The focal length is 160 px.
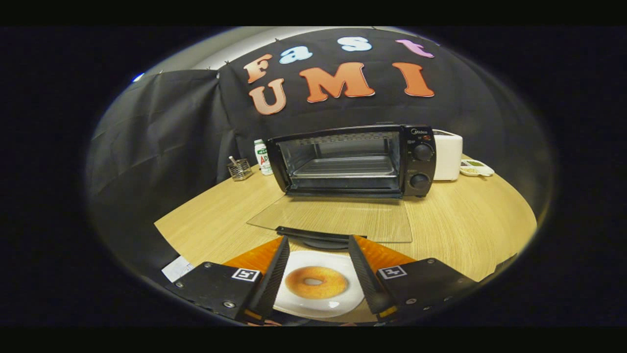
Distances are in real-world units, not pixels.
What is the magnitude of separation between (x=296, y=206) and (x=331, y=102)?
0.619 metres

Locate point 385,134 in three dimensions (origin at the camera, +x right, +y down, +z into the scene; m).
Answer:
(0.118, -0.097, 0.248)

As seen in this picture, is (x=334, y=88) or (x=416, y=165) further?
(x=334, y=88)

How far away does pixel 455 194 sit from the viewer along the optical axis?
26.9cm

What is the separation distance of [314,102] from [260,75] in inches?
16.78

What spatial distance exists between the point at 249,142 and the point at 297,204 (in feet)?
2.773

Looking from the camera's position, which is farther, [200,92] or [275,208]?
[200,92]

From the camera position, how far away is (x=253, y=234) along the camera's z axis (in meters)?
0.312

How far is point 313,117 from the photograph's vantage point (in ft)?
2.543

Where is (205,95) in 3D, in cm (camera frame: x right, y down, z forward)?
(-79.5, -70.8, 74.9)

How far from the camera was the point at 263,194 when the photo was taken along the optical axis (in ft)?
1.604

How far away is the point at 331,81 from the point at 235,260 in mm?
842

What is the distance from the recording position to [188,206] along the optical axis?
20.94 inches

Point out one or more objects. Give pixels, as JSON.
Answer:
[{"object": "glazed doughnut", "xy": [316, 282]}, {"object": "wooden bench", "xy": [465, 225]}]

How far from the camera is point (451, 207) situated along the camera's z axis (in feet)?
0.796

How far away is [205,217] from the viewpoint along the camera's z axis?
0.409 metres

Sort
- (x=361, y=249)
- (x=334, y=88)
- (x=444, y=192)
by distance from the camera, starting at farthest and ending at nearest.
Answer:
(x=334, y=88), (x=444, y=192), (x=361, y=249)

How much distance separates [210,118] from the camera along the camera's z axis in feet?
2.744
